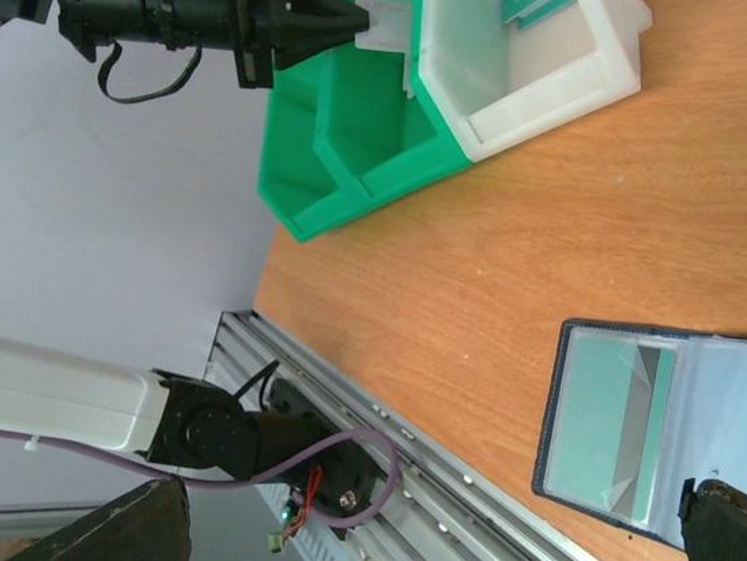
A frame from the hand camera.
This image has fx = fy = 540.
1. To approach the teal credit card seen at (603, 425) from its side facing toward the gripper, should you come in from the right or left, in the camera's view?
Left.
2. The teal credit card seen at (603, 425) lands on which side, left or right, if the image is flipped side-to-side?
Left.
